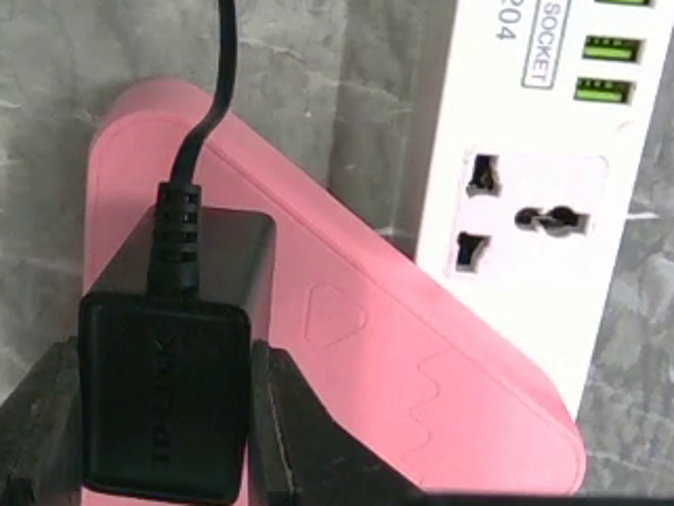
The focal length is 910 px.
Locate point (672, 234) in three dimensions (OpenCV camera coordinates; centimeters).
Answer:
(10.5, -0.6, 30.7)

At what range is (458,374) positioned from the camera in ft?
0.67

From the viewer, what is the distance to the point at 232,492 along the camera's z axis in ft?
0.45

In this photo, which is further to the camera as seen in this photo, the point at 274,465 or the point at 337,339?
the point at 337,339

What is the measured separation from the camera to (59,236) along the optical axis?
21.2 cm

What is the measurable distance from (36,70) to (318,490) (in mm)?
143

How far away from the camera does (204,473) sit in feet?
0.45

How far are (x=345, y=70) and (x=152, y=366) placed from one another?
0.398ft

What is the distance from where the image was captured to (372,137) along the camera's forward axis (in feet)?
0.79

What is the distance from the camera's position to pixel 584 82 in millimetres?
215

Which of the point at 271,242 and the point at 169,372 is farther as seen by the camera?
the point at 271,242

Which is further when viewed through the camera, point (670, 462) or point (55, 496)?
point (670, 462)

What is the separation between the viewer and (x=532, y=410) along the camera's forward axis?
20.9cm

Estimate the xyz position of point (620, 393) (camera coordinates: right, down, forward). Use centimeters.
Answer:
(9.5, 4.8, 32.5)

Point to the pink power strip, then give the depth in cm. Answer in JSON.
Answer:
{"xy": [355, 336], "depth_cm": 19.8}

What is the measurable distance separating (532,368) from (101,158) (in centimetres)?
11.2

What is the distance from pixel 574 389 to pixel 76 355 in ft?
0.49

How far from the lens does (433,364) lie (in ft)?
0.66
